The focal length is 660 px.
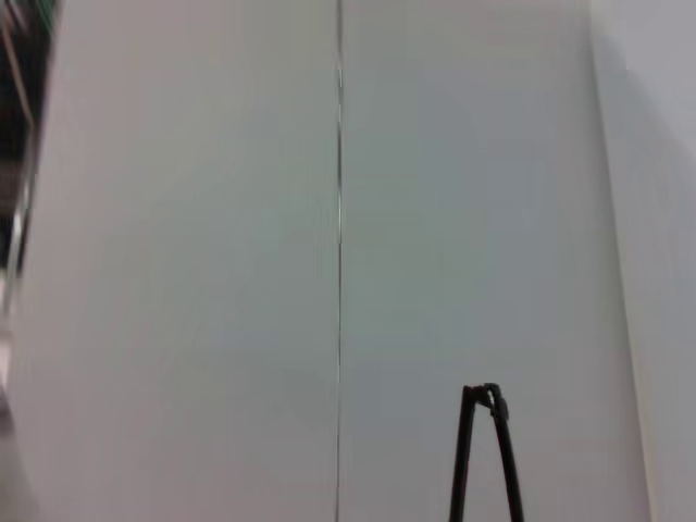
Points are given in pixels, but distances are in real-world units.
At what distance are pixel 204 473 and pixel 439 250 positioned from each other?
332mm

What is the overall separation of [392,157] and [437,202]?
0.072 metres

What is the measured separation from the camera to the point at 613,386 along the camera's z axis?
2.401ft

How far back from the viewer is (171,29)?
2.298ft

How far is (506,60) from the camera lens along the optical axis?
2.540ft

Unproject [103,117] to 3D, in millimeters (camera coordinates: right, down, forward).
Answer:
(-258, -148, 681)

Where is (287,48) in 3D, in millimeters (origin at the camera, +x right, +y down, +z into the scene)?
(-74, -235, 727)

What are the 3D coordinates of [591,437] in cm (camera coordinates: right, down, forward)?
(25.4, 18.9, 71.6)

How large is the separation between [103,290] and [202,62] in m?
0.262

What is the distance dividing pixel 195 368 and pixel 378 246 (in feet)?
0.747

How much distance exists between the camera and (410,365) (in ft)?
2.276

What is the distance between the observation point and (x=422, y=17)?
761mm

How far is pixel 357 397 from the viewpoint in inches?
26.64

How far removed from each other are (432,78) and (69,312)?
460mm

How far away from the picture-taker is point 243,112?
70.8 centimetres

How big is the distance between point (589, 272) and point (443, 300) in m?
0.179

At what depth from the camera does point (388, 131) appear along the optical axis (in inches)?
28.94

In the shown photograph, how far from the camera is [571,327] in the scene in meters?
0.740
